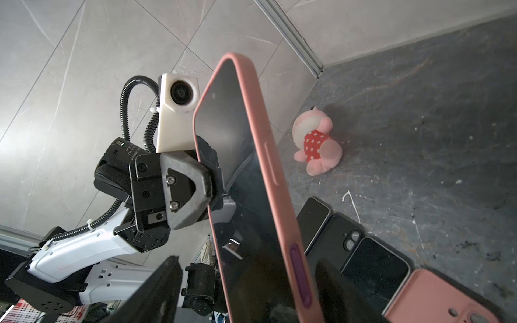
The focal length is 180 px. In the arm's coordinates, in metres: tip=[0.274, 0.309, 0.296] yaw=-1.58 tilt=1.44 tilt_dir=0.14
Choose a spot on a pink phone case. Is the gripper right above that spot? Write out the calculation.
Pink phone case: at (288, 230)
Spot straight below the gripper: (250, 264)
Gap right in the image ≈ 0.040 m
Gap up in the image ≈ -0.009 m (measured parallel to the ground, though from here the point appears above the landing spot)
Image right, in the arm's axes = (cos(yaw), sin(yaw)) = (cos(-1.58), sin(-1.58)) = (-0.009, -1.000)
Image up, in the arm's axes = (-sin(yaw), cos(yaw)) = (1.000, -0.009)
Move = gap right · image right + gap up · image up = 0.040 · (-0.009, -1.000) + (-0.009) · (1.000, -0.009) = (-0.009, -0.040) m
Target = tip + move = (0.274, 0.309) + (-0.009, -0.040) = (0.265, 0.269) m
Length of the move = √((-0.009)² + (-0.040)²) = 0.041 m
Lined up (within 0.02 m)? 0.041 ≥ 0.02, so no
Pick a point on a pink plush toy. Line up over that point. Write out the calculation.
Pink plush toy: at (320, 150)
Spot straight below the gripper: (250, 264)
Gap right in the image ≈ 0.009 m
Gap up in the image ≈ 0.288 m
Image right, in the arm's axes = (cos(yaw), sin(yaw)) = (cos(-1.58), sin(-1.58)) = (-0.009, -1.000)
Image up, in the arm's axes = (-sin(yaw), cos(yaw)) = (1.000, -0.009)
Move = gap right · image right + gap up · image up = 0.009 · (-0.009, -1.000) + 0.288 · (1.000, -0.009) = (0.288, -0.012) m
Target = tip + move = (0.274, 0.309) + (0.288, -0.012) = (0.562, 0.297) m
Length of the move = √(0.288² + (-0.012)²) = 0.288 m
Lined up to begin with (within 0.02 m)? 0.288 ≥ 0.02, so no
